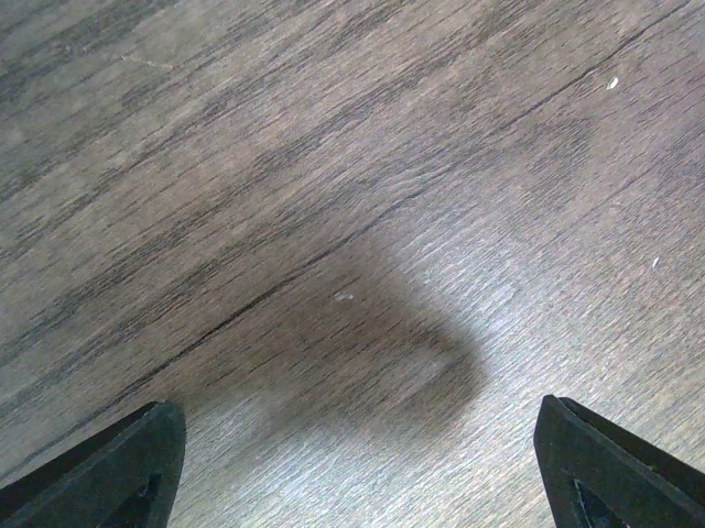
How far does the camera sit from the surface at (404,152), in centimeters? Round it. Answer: Roughly 10 cm.
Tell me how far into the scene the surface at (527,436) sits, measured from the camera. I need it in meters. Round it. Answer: 0.12 m from the camera.
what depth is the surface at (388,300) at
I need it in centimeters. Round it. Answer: Close to 10 cm.
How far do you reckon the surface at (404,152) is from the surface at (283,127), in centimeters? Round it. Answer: I get 3 cm.
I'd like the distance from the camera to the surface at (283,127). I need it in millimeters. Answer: Around 91 mm.
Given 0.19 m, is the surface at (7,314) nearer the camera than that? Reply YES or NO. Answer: YES
